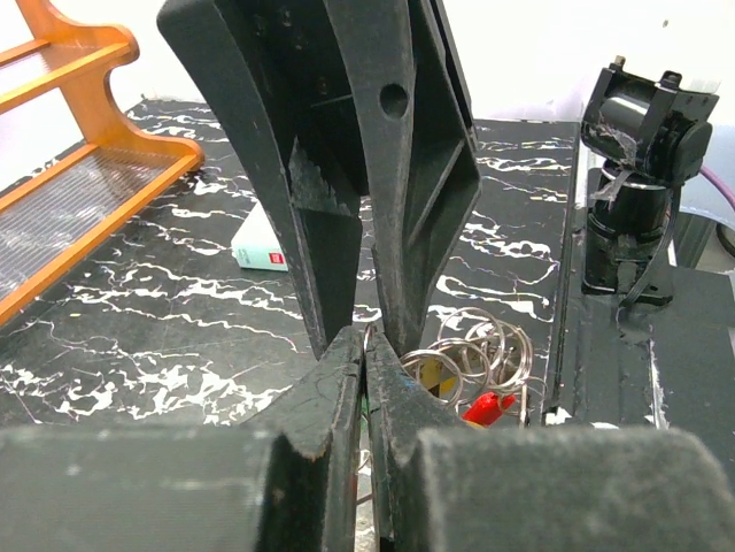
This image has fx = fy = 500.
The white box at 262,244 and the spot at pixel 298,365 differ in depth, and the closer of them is the spot at pixel 298,365.
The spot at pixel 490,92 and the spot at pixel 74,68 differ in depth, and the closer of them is the spot at pixel 74,68.
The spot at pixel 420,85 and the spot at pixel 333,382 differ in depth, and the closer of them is the spot at pixel 333,382.
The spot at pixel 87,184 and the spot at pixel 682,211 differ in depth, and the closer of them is the spot at pixel 682,211.
